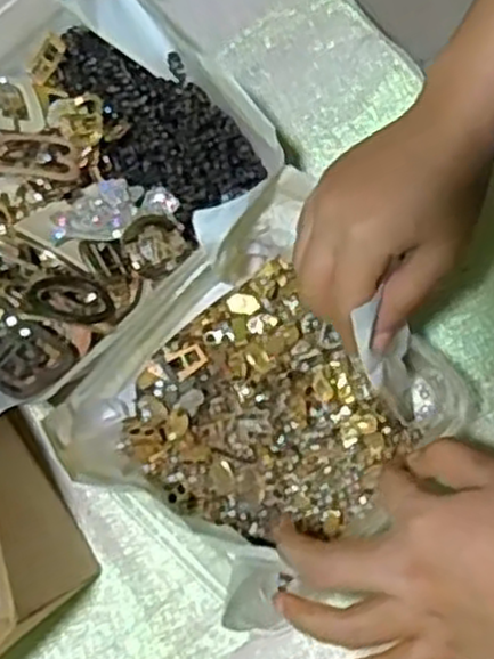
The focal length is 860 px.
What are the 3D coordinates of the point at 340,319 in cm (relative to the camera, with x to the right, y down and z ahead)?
(4.1, -0.5, 37.8)

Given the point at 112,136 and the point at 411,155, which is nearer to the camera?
the point at 411,155

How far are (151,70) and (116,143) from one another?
0.160 ft

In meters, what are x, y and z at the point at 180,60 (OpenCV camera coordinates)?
(-0.039, -0.160, 0.502)

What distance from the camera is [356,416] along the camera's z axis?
18.43 inches

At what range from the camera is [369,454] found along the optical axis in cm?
47.1

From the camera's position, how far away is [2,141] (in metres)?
0.514

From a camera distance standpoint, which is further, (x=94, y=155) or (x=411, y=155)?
(x=94, y=155)

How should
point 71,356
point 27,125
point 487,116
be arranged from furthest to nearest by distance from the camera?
point 27,125
point 71,356
point 487,116

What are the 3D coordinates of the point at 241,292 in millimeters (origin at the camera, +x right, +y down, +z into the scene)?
(-2, -22, 491)

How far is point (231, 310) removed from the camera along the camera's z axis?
0.492m

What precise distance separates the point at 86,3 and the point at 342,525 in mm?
317

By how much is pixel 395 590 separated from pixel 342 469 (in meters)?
0.100

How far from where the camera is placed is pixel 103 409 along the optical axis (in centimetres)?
50.0

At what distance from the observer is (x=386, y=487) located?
41.4 centimetres

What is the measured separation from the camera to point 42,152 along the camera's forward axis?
0.511 m

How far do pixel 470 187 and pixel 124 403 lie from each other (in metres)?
0.234

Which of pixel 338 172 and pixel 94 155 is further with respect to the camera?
pixel 94 155

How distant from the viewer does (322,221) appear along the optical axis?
1.231ft

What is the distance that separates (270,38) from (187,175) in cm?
12.2

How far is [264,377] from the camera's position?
1.563ft

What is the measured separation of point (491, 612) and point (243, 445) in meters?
0.166

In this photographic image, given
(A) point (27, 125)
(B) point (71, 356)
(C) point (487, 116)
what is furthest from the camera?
(A) point (27, 125)
